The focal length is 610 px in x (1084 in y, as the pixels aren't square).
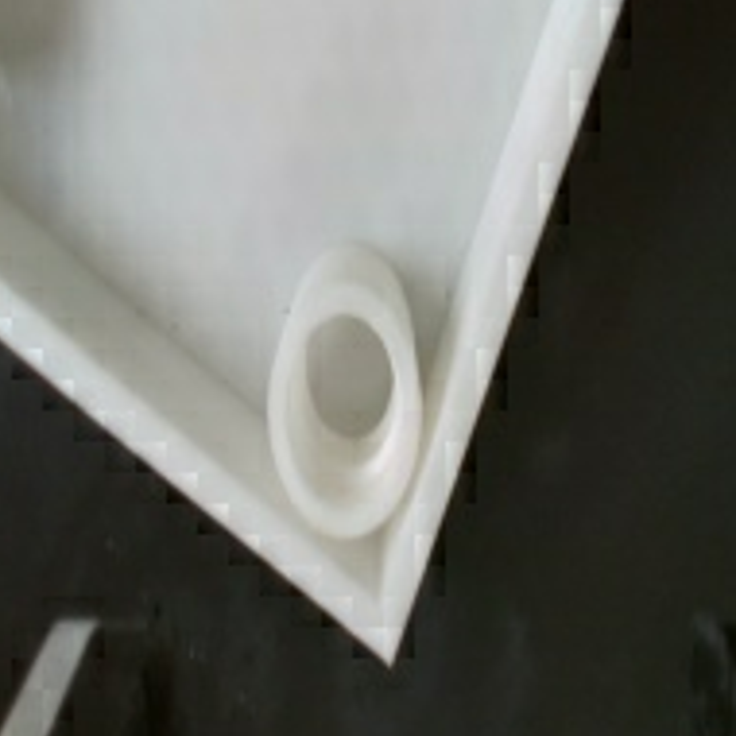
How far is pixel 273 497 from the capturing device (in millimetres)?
143

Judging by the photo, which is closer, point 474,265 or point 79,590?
point 474,265

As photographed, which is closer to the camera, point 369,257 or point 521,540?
point 369,257

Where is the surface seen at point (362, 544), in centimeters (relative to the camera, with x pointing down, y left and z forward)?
(2.4, 0.1, 15.0)

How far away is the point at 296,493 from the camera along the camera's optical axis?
13.3 centimetres

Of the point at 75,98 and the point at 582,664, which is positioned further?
the point at 582,664

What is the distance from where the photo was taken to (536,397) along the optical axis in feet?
0.528

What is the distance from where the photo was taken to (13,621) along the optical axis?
0.560 ft

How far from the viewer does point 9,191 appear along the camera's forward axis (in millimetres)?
150

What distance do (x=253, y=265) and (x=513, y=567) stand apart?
84 mm

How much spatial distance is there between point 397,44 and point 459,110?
0.057 feet

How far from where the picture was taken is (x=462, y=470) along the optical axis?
164 millimetres

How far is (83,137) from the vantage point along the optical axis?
0.485 ft

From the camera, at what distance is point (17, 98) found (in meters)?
0.147

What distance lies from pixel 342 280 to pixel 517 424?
59 mm

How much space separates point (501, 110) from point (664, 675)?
10.4 centimetres

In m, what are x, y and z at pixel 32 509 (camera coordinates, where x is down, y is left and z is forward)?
(0.021, 0.088, 0.165)

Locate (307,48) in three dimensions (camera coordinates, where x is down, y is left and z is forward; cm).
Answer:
(-4.2, 1.4, 14.4)

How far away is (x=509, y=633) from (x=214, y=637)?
0.082 metres

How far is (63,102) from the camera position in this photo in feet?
0.481

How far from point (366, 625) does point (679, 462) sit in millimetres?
89
